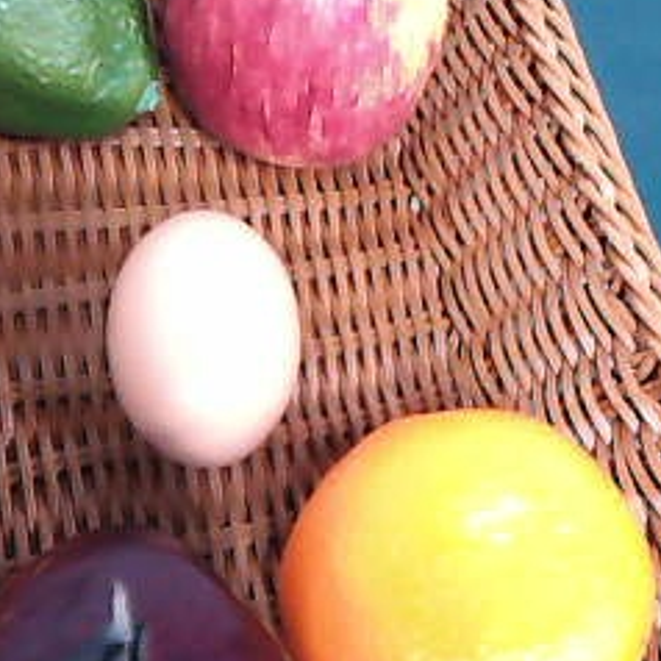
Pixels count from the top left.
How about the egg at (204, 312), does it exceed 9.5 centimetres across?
no
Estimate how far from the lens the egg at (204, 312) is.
approx. 0.273 metres
